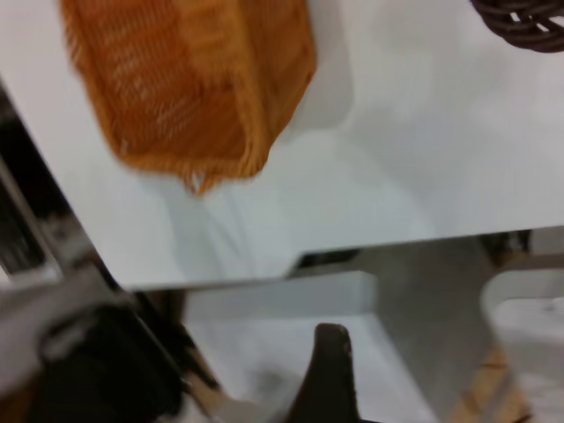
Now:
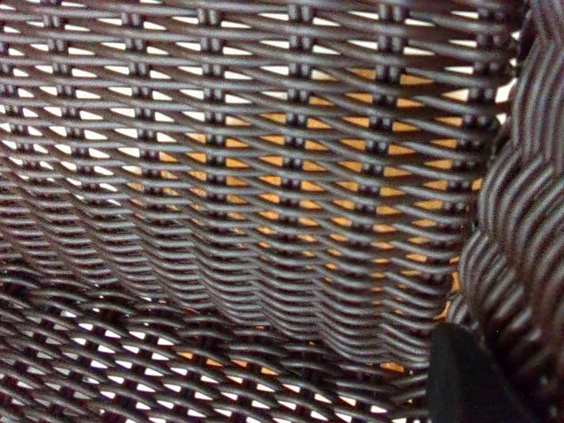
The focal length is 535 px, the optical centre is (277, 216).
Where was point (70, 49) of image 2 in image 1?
out of view
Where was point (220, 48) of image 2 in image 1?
out of view
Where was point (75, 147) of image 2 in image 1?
out of view
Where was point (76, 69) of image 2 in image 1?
out of view
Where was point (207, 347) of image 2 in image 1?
out of view
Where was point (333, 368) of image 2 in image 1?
out of view
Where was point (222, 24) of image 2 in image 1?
out of view
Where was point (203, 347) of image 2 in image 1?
out of view
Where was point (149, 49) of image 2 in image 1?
out of view
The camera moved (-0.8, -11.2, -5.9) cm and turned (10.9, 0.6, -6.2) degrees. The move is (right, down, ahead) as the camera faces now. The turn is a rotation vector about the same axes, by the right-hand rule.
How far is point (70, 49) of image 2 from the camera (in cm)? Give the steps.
Same point in image 1: out of view, so can't triangulate
Estimated depth: about 17.5 cm
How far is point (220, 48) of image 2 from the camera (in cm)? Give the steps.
Same point in image 1: out of view, so can't triangulate
Estimated depth: about 15.9 cm
